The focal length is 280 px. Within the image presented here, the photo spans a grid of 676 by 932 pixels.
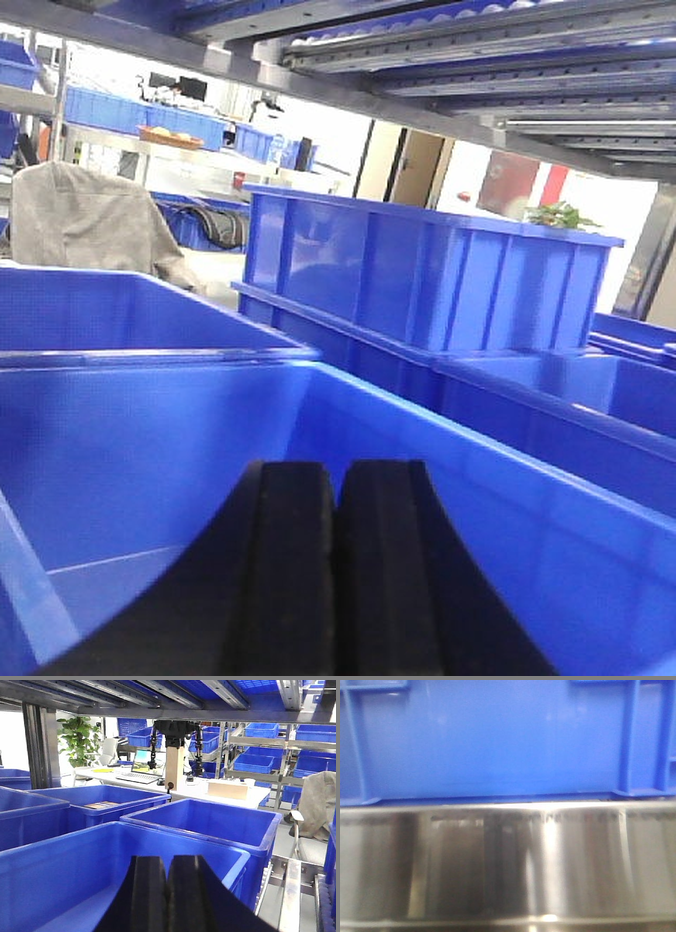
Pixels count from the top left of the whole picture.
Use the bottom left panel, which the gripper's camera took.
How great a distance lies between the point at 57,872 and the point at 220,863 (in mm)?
299

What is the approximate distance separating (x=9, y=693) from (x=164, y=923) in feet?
3.219

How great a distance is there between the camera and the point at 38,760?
3.485ft

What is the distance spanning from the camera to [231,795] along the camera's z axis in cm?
165.2

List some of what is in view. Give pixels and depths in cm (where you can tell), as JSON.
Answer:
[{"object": "potted plant", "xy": [78, 735]}, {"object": "open blue crate", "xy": [59, 881], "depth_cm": 49.8}, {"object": "laptop", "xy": [140, 774]}, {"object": "roller track", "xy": [290, 891], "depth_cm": 73.1}]

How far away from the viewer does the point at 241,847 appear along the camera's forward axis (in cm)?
53.2

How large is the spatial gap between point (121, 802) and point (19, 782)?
17.49 inches

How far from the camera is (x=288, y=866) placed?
0.917 m

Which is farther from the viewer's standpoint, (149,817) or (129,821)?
(149,817)

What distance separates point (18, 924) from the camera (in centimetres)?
43.4

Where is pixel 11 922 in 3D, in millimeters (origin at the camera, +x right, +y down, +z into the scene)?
(-236, 177, 424)

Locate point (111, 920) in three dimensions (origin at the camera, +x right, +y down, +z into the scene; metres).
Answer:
(-0.016, 0.033, 0.081)

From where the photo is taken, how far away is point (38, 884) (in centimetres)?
45.7

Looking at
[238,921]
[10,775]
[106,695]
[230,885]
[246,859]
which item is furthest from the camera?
[10,775]

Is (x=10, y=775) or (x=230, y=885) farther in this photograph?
(x=10, y=775)

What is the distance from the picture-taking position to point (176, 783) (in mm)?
1784

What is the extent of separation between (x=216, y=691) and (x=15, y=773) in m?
1.083

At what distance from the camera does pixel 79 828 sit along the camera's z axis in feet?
2.426
